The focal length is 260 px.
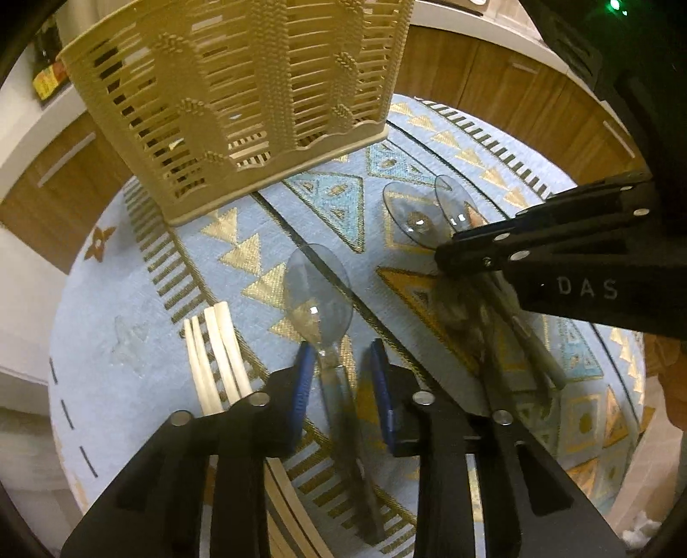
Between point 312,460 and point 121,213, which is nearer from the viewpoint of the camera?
point 312,460

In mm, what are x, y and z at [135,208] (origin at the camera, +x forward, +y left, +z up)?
(160, 170, 62)

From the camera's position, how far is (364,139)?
18.1 centimetres

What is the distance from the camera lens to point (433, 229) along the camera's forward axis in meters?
0.161

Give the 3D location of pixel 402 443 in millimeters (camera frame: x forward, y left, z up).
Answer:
(63, -17, -44)

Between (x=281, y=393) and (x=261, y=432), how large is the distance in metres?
0.018

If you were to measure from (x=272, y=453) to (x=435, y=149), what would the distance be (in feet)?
0.745

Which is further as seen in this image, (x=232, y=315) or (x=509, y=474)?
(x=232, y=315)

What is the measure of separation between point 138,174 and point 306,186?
111 mm

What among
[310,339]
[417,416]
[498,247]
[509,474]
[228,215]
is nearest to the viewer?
[509,474]

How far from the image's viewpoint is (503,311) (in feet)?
0.469

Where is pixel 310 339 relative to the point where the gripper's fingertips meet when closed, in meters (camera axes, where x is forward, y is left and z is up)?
(0.001, 0.016, 0.007)

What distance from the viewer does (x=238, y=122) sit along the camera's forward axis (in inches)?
4.52

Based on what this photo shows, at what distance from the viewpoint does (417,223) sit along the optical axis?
16.1 cm

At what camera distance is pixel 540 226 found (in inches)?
3.96

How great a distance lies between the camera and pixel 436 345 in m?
0.135

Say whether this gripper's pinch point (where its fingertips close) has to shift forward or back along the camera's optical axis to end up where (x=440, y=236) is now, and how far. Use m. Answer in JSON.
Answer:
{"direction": "forward", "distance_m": 0.029}

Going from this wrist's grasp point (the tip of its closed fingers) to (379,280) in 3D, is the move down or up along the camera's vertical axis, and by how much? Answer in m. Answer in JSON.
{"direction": "up", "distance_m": 0.037}

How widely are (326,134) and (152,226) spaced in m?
0.142

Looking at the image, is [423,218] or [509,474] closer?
[509,474]

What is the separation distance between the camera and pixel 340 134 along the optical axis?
0.163 metres

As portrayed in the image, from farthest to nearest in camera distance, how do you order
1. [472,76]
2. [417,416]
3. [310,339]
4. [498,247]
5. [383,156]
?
[472,76], [383,156], [310,339], [498,247], [417,416]

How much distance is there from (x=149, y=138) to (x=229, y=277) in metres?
0.092

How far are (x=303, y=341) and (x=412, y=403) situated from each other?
6.4 centimetres

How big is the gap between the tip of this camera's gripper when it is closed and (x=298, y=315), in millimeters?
31

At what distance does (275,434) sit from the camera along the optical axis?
6.7 centimetres

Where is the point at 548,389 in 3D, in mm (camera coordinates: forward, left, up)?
(126, -136, -69)
